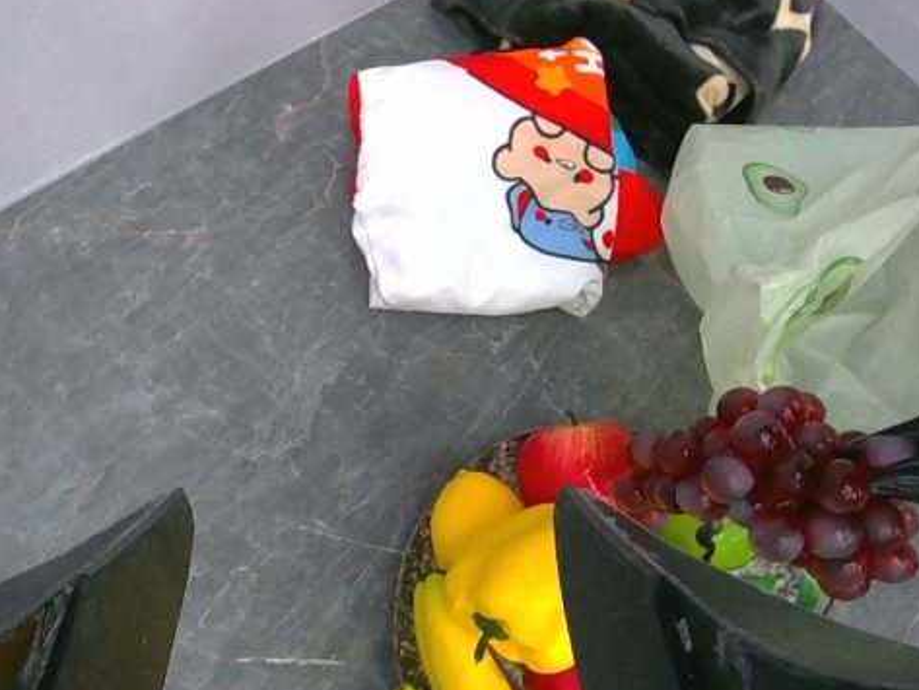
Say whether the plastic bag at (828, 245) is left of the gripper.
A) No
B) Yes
A
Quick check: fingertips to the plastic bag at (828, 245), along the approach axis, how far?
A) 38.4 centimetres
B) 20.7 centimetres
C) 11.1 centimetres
B
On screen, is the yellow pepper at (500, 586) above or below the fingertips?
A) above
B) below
B
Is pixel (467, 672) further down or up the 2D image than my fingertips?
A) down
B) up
A
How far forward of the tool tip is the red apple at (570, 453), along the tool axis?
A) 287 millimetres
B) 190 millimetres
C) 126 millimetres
B
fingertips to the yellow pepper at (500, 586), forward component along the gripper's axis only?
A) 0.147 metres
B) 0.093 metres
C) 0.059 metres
B
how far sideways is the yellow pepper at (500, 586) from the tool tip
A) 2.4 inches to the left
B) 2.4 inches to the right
B
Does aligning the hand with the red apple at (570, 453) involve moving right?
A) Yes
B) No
A
